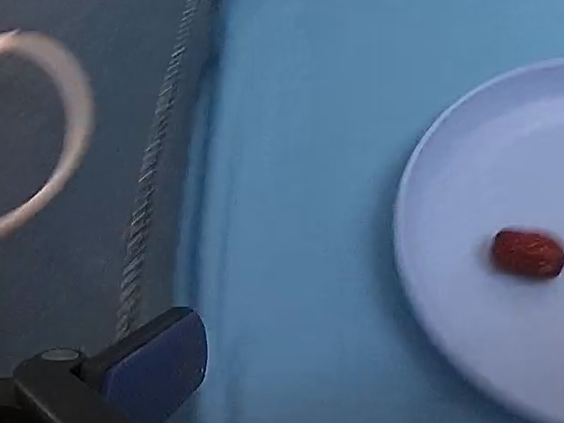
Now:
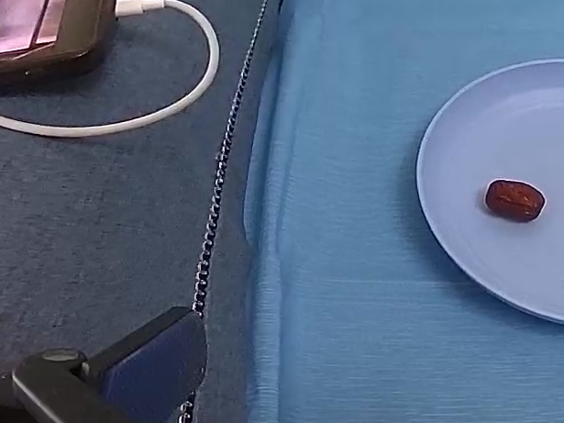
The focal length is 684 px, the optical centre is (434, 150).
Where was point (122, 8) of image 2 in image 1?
out of view
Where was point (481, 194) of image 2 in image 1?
[483, 246]
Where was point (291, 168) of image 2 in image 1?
[231, 228]
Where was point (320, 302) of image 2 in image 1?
[281, 418]
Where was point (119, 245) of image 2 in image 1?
out of view
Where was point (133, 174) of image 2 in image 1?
out of view
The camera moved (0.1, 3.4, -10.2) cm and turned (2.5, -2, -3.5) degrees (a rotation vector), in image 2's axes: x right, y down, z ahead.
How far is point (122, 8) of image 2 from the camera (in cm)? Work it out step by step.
In image 1: out of view, so can't triangulate
Estimated depth ≈ 27.5 cm
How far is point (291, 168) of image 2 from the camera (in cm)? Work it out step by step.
In image 1: (231, 228)
Lens distortion: too large to triangulate
Estimated depth ≈ 41.2 cm
